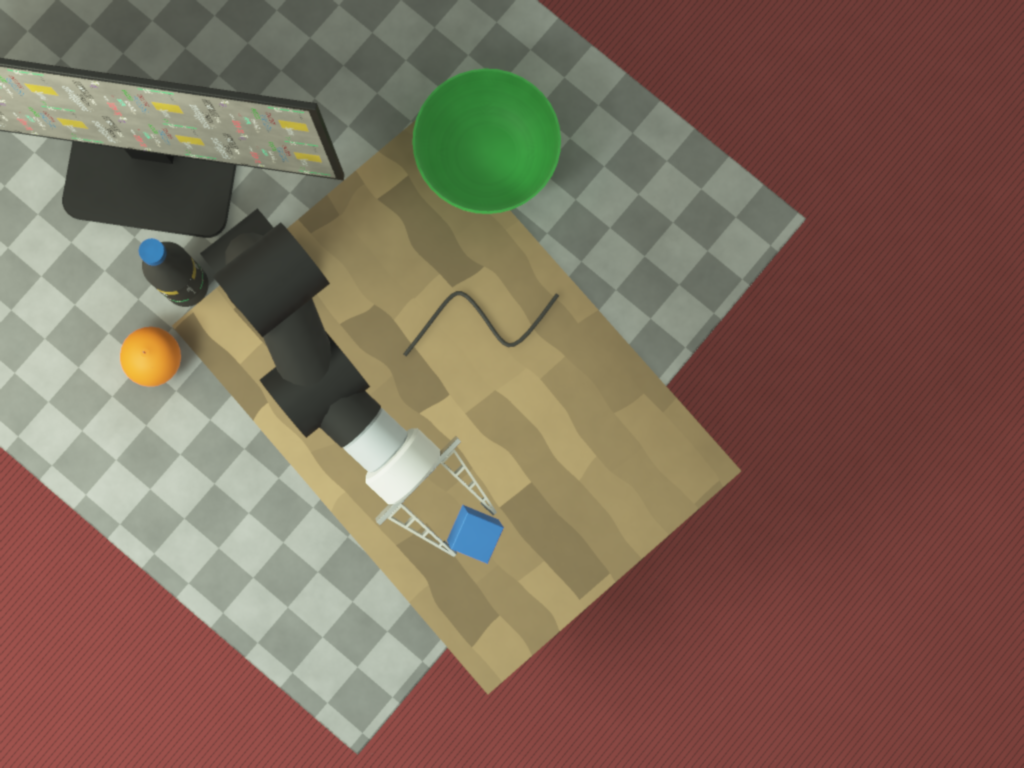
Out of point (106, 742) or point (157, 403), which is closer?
point (157, 403)

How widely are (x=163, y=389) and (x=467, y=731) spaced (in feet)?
2.832

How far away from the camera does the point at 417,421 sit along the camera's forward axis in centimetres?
234.4

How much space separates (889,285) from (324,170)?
3.745 feet

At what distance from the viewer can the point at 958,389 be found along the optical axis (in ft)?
9.705

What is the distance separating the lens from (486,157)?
238.3cm

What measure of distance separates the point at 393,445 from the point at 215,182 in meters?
0.600

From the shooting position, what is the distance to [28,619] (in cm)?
291.1

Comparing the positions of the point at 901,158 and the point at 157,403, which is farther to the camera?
the point at 901,158

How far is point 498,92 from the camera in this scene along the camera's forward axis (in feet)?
7.761

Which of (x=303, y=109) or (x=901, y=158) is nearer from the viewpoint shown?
(x=303, y=109)

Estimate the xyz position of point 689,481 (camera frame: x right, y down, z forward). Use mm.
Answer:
(231, 127, 2335)

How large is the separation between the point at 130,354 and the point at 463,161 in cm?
50.3

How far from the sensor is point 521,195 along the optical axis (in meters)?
2.349

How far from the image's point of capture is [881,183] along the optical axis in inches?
118.11

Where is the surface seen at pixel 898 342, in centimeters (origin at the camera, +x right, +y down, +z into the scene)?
(63.9, -6.9, 296.8)

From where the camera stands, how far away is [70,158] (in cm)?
237.7
